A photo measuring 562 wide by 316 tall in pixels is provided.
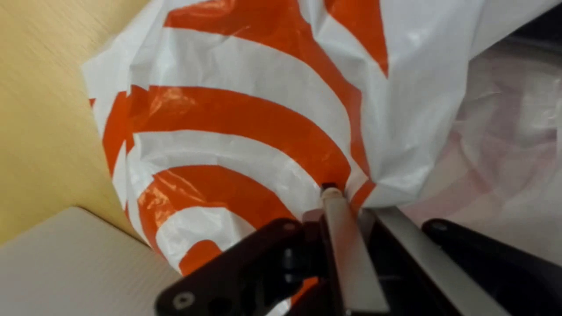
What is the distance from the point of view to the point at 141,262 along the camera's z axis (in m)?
0.326

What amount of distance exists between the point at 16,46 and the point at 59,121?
0.075m

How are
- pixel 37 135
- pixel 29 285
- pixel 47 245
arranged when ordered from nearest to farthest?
pixel 29 285 < pixel 47 245 < pixel 37 135

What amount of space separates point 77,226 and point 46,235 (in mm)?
28

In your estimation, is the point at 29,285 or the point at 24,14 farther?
the point at 24,14

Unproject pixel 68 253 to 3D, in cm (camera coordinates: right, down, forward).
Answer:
(-19.3, 8.5, 29.1)

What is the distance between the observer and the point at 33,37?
294mm

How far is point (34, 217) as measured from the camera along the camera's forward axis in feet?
1.208

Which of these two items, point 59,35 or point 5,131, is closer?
point 59,35

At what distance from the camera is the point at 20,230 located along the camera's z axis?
379mm

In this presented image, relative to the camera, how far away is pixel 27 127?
32.8 centimetres

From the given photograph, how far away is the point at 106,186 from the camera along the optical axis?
33.6cm

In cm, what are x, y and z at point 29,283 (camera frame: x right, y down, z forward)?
(-19.8, 9.7, 25.3)

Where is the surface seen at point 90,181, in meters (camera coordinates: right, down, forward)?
(-0.201, 0.023, 0.338)

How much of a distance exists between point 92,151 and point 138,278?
13.4 cm

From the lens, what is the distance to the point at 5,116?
32.8 centimetres

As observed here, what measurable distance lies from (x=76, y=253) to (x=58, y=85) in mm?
159

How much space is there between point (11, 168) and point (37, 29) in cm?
15.8

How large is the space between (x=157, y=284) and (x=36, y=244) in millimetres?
110

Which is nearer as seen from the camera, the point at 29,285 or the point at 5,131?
the point at 29,285

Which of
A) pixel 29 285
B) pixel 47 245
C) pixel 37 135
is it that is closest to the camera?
pixel 29 285

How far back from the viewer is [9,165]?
0.348 metres

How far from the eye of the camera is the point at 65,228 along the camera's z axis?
1.020 feet
